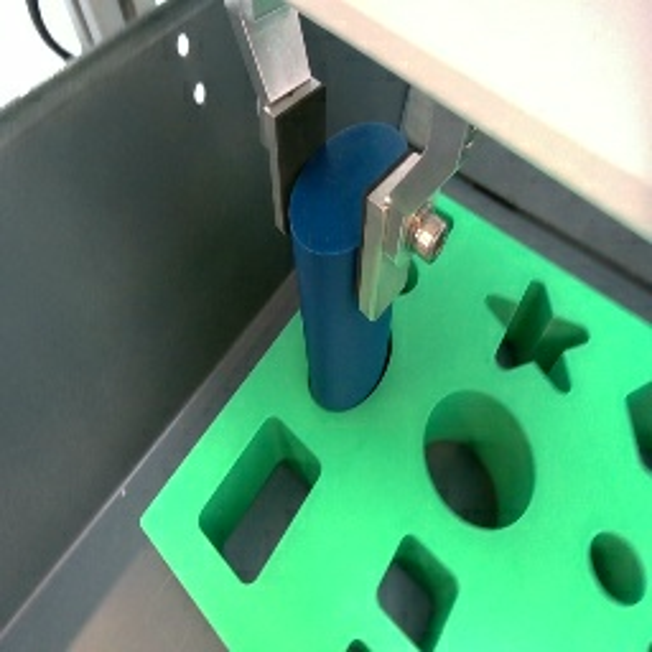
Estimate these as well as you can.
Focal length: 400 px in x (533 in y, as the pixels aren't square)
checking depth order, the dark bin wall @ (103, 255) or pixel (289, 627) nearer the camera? Pixel (289, 627).
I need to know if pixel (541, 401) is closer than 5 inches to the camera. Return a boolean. False
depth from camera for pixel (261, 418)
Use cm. 20.0 centimeters.
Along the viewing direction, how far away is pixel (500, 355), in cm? 27.0 centimeters.
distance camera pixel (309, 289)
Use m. 0.143 meters.
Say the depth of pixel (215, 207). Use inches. 9.5 inches.
